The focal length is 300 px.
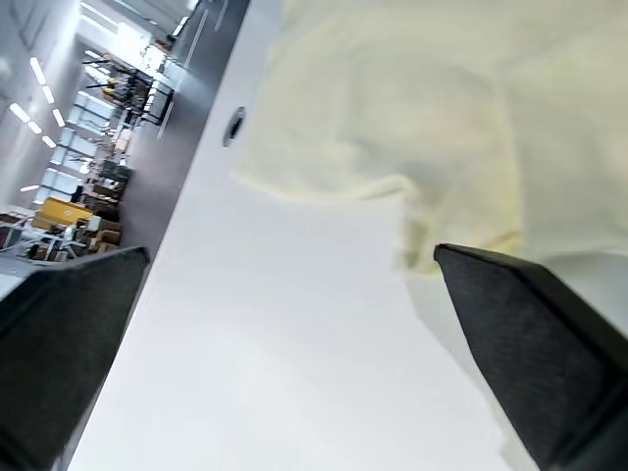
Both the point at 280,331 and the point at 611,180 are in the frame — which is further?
the point at 280,331

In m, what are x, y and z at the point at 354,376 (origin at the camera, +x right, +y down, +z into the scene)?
(0.023, 0.072, 0.167)

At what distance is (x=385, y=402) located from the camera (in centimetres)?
14.7

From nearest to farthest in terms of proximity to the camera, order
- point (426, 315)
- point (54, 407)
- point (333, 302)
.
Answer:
point (54, 407)
point (426, 315)
point (333, 302)

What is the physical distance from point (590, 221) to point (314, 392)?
0.161m

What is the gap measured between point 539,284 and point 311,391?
158mm

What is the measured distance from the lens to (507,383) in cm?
6.7

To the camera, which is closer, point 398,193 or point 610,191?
point 610,191

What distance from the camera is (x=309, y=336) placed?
207 millimetres

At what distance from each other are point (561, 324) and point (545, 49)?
6.44 inches

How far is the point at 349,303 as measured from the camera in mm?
190

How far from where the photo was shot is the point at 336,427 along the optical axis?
0.535ft

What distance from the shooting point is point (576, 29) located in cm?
13.7

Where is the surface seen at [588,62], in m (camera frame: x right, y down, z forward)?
(0.121, -0.082, 0.128)

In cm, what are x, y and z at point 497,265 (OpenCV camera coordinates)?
(4.2, 0.4, 6.8)

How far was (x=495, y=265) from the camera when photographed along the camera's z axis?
6.8cm

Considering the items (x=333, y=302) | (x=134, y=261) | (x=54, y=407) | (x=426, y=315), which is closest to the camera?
(x=54, y=407)

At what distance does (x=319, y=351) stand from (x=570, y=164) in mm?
161

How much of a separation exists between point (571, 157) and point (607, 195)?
23 millimetres

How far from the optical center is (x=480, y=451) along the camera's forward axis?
0.363 ft

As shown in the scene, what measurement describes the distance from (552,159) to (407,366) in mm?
112

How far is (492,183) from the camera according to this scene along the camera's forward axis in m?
0.144

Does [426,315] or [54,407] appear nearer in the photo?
[54,407]
